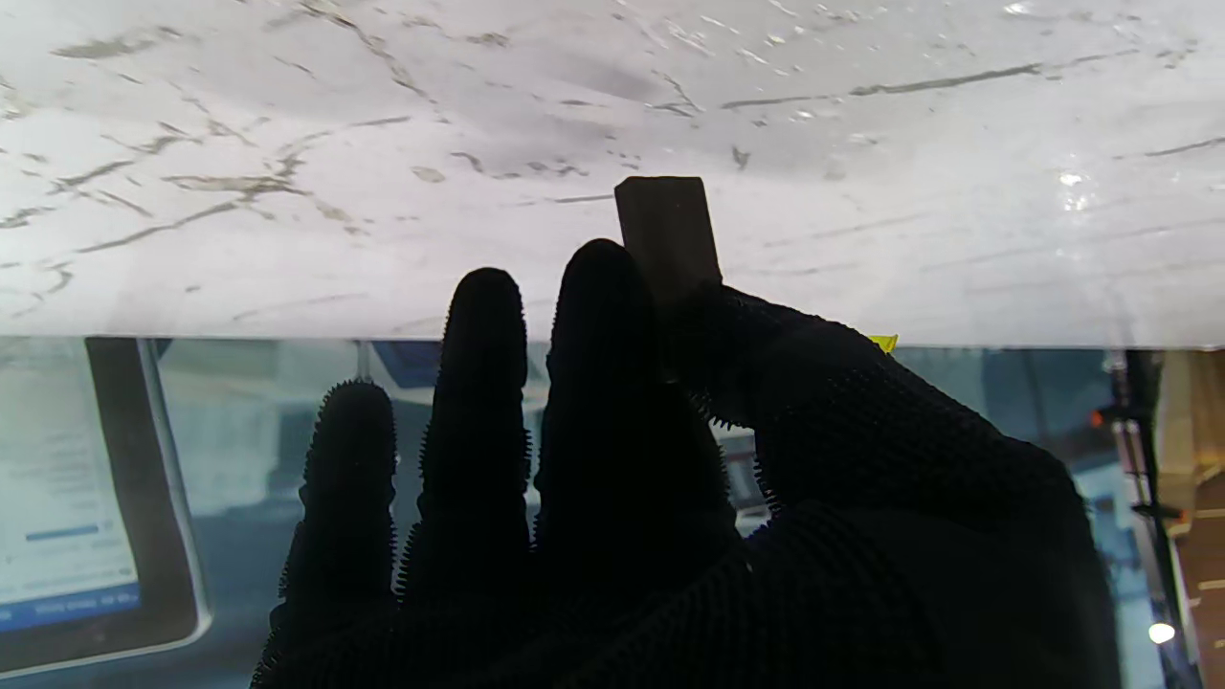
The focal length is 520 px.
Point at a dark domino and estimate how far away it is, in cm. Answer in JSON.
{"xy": [667, 235], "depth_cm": 11.2}
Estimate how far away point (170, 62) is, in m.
0.10
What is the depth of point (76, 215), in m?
0.16
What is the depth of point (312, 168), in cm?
13.9
